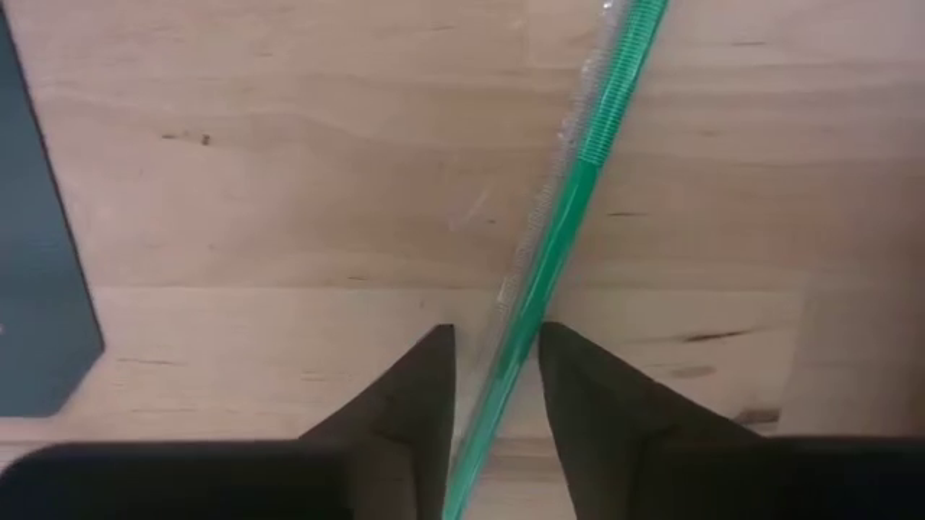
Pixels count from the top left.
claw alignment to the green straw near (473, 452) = 0.007 m left, then 0.034 m down
